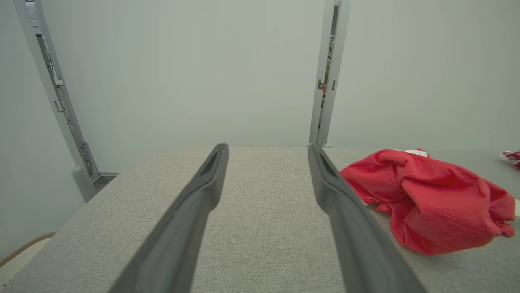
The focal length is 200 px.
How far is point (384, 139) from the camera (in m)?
0.823
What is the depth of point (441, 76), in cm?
71.3
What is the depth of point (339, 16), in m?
0.640
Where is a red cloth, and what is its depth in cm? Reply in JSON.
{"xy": [448, 208], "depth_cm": 20.0}
